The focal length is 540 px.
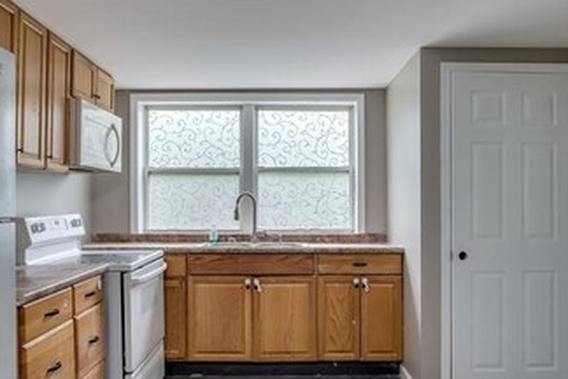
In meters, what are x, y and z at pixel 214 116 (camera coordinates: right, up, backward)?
(-0.56, 0.59, -4.42)

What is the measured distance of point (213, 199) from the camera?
14.4 feet

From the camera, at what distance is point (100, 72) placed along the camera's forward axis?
146 inches

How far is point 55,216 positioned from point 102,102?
86cm

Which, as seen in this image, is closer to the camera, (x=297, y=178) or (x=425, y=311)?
(x=425, y=311)

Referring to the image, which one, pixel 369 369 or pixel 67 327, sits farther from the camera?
pixel 369 369

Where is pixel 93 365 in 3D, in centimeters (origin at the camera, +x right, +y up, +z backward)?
(-97, -90, -275)

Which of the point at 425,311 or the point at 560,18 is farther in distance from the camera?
the point at 425,311

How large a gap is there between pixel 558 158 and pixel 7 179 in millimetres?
2985

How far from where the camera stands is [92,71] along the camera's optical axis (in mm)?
3548

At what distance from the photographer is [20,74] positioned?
2.57 m

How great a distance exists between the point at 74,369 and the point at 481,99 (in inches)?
105

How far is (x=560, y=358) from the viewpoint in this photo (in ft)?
10.7

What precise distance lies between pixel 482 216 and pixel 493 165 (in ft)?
1.02

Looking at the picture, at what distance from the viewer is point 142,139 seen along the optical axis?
173 inches

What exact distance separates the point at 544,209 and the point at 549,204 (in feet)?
0.15

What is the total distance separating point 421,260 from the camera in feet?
10.7

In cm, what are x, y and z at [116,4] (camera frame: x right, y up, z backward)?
(-77, 85, -249)

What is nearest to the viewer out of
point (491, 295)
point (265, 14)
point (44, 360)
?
point (44, 360)

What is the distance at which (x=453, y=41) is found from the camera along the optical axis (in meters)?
3.11

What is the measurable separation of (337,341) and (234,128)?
1.85m

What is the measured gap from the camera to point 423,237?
3248mm

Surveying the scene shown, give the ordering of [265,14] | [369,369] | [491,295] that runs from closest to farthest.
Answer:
[265,14]
[491,295]
[369,369]
